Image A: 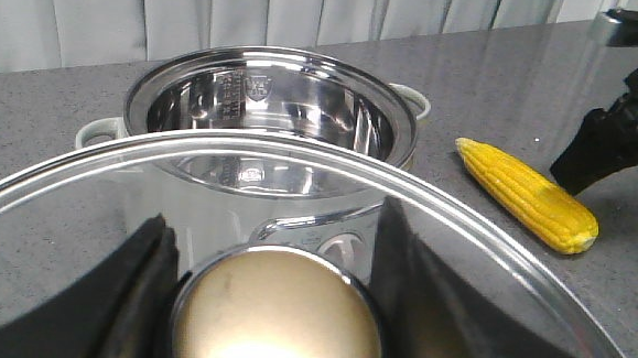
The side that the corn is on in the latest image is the right.
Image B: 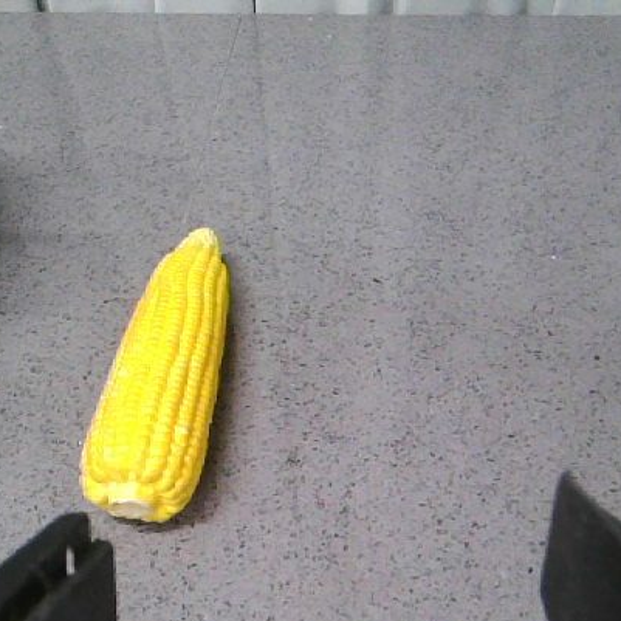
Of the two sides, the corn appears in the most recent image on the left.
